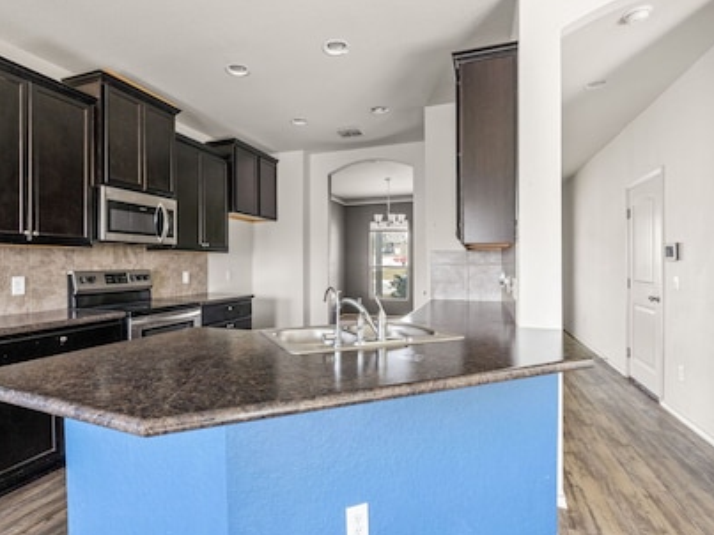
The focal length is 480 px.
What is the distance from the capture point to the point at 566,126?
4.81 metres

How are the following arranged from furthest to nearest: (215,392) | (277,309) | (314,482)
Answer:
(277,309)
(314,482)
(215,392)

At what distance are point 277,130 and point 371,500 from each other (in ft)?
13.3

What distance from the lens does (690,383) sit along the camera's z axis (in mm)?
3573

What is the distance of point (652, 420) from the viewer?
3.70 m

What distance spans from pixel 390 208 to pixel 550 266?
27.6 ft

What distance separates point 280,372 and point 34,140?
2257 mm

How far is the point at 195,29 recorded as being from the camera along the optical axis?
275 cm

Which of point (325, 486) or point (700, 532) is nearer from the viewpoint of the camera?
point (325, 486)

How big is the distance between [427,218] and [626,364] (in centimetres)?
273

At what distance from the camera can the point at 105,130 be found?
2.99 meters

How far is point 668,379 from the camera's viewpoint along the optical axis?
3.94 metres

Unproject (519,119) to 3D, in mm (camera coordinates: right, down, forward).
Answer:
(772, -710, 2364)

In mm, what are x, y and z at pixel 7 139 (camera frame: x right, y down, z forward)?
(-1875, -687, 2419)

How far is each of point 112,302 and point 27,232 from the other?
1.01 m

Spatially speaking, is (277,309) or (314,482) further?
(277,309)

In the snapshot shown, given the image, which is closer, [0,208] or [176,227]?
[0,208]

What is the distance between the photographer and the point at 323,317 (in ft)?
18.8

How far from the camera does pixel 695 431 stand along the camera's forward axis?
3435 mm

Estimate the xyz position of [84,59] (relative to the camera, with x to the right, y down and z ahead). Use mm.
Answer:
(-1842, -1397, 3079)

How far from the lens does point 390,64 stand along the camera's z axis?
3341mm

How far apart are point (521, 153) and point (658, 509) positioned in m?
1.81

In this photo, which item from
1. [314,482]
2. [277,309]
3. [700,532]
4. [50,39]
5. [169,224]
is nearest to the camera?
[314,482]
